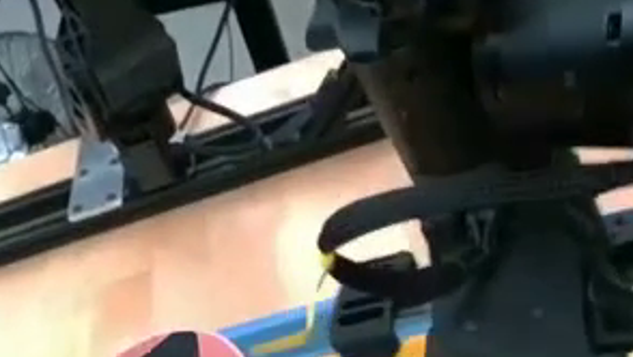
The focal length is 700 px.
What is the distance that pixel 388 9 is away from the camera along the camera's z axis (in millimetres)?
194

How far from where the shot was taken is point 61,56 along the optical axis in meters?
0.513

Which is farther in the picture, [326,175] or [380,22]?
[326,175]

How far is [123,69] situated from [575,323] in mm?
380

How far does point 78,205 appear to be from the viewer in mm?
576

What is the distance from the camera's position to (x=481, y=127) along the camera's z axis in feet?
0.743

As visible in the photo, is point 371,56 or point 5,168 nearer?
point 371,56

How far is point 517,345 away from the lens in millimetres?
216

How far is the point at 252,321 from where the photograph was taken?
1.407 ft

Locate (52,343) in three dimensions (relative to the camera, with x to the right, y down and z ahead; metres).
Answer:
(-0.193, 0.120, 0.486)

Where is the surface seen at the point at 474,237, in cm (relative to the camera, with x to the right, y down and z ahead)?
(5.3, 2.0, 24.2)

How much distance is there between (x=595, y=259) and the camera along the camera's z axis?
225 mm

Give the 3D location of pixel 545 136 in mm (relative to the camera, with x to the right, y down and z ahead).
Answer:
(59, -11, 191)

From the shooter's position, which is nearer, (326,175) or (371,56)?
(371,56)

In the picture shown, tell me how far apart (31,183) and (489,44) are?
56.7 centimetres

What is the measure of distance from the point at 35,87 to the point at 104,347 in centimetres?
162.6

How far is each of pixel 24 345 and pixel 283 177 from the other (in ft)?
0.784

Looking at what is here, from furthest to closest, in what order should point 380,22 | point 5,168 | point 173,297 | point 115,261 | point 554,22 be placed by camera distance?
point 5,168 → point 115,261 → point 173,297 → point 380,22 → point 554,22

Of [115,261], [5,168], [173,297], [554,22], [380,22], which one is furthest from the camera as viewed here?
[5,168]

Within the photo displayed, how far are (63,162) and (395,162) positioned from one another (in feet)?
1.099

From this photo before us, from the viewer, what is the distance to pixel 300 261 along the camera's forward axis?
1.596 ft

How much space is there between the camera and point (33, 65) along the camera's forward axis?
6.372ft
